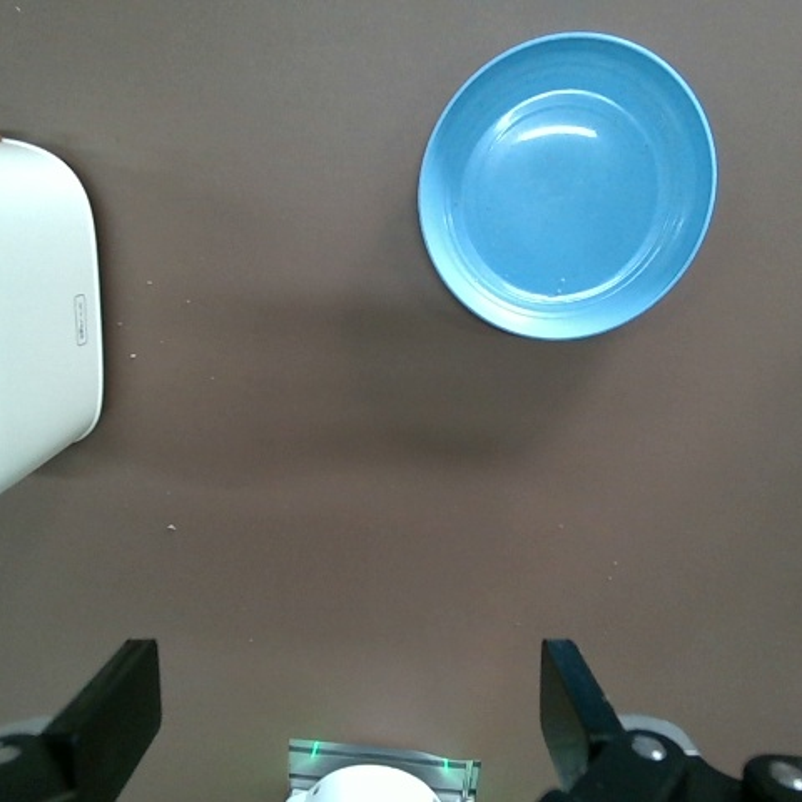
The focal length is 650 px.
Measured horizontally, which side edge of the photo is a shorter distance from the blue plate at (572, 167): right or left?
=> right
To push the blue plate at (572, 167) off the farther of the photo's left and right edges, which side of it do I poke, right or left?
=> right
